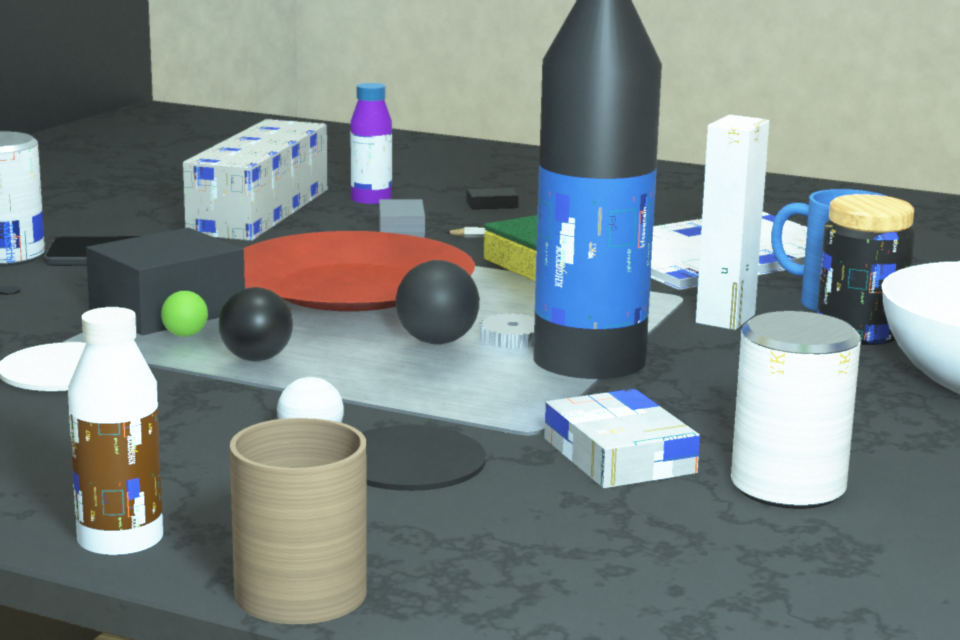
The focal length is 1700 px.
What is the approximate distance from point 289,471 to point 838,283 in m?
0.62

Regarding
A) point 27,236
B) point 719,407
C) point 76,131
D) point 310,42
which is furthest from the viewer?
point 310,42

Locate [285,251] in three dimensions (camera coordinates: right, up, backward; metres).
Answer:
(-0.176, 0.062, -1.543)

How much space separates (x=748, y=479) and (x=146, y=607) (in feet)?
1.27

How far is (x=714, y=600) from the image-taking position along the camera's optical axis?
3.145 feet

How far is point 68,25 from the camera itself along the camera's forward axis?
209.6 centimetres

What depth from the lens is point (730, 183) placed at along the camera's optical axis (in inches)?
54.13

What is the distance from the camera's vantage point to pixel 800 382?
1046mm

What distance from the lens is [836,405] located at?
105.6cm

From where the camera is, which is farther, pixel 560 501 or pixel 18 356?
pixel 18 356

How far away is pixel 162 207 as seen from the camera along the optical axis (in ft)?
5.73

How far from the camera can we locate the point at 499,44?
4.46 metres

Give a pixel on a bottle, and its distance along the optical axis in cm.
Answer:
(371, 146), 175.8 cm

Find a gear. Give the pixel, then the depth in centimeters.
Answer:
(508, 330), 135.3 centimeters

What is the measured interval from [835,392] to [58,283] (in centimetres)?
74.1

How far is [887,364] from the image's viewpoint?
4.385 feet

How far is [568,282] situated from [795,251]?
0.41 meters

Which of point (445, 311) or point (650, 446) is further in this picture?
point (445, 311)

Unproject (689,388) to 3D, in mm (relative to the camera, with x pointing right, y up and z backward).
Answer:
(157, -51, -1278)
